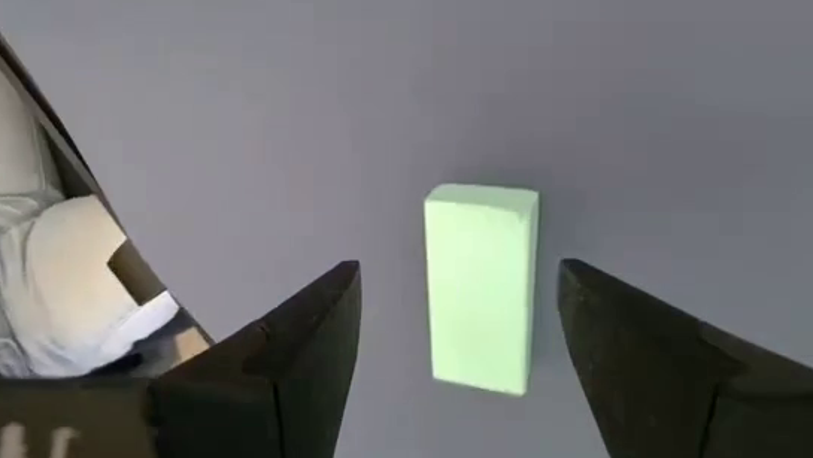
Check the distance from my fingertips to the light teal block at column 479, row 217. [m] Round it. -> 0.02
